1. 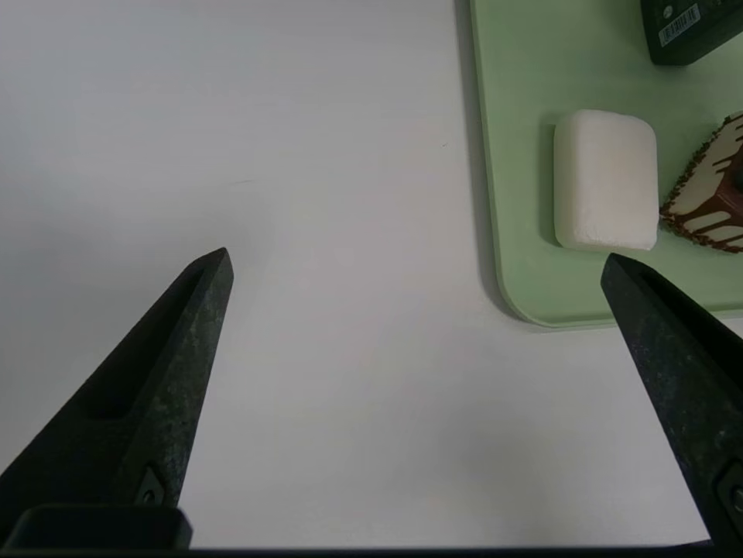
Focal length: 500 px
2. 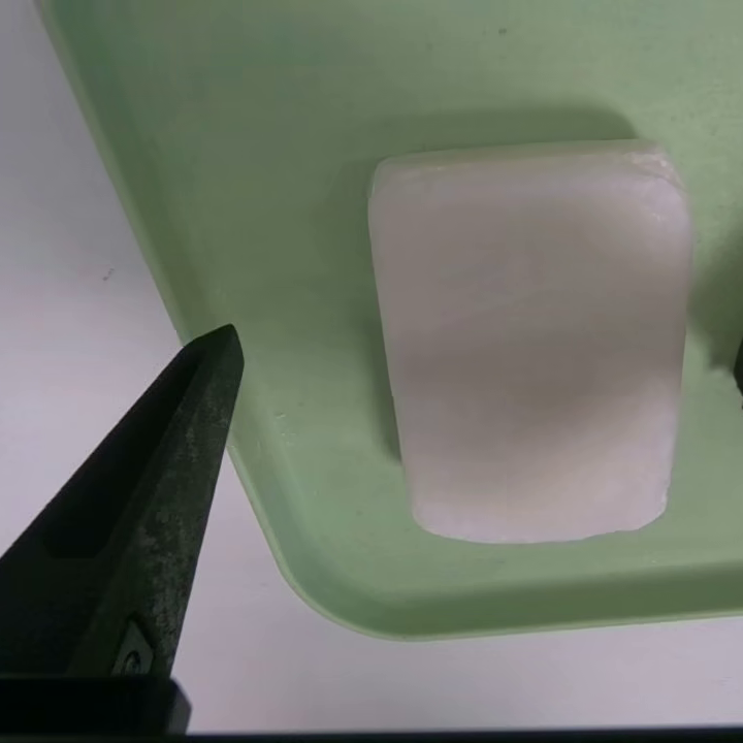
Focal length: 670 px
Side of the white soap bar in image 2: right.
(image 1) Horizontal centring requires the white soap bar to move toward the left.
